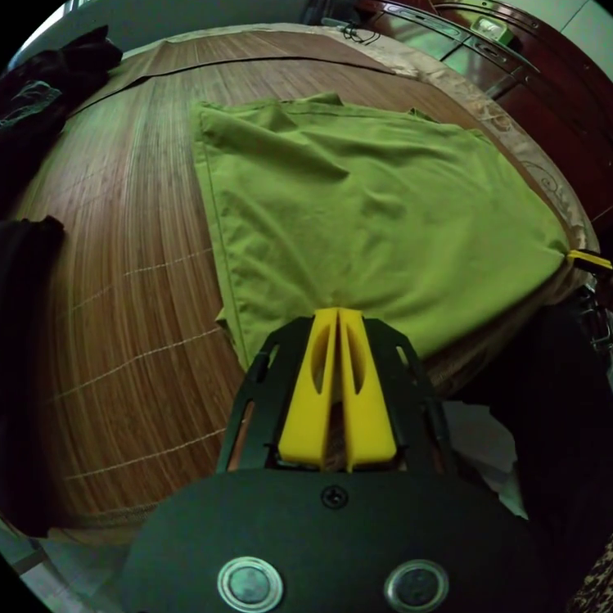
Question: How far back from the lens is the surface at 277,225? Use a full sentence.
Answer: In this image, the depth of the surface at 277,225 is roughly 21.7 centimetres.

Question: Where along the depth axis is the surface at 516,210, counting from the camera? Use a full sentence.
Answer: In camera coordinates, the surface at 516,210 has a depth of 33.0 centimetres.

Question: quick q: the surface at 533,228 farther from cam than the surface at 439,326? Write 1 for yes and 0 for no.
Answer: 1

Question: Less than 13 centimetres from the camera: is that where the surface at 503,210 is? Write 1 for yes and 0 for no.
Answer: 0

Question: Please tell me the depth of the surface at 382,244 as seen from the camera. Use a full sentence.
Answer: Measured from the camera, the surface at 382,244 is 23.0 centimetres away.

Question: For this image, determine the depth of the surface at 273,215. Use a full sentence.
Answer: The distance from the camera to the surface at 273,215 is 22.0 centimetres.

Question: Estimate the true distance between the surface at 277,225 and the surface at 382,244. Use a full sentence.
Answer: The Euclidean distance from the surface at 277,225 to the surface at 382,244 measures 11.0 centimetres.

